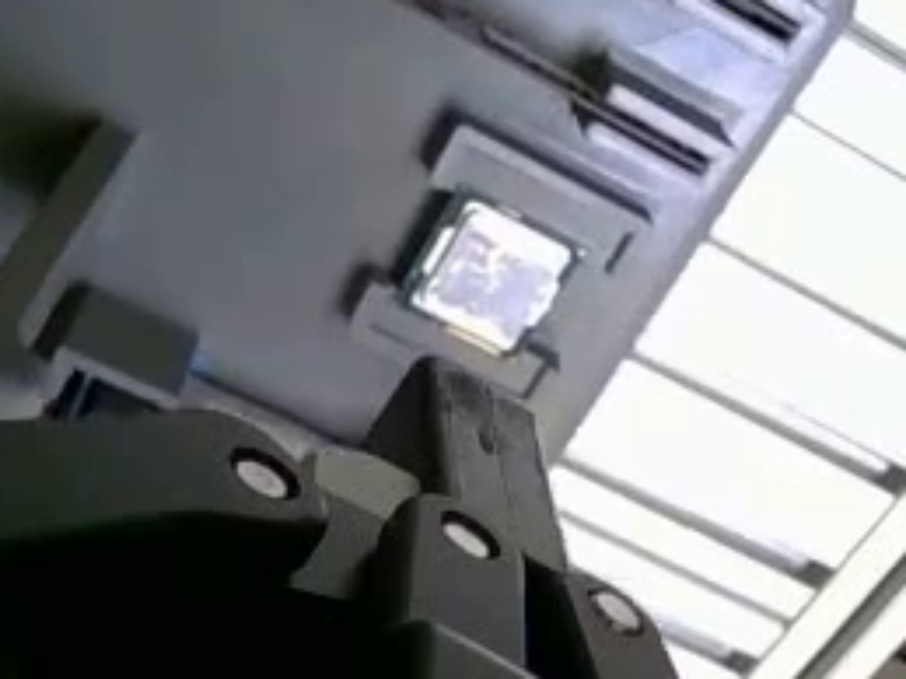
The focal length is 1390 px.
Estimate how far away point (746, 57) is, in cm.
33.6
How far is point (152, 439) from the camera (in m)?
0.108
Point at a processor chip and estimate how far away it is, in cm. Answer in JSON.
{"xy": [491, 271], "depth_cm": 35.6}
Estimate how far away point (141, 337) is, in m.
0.362
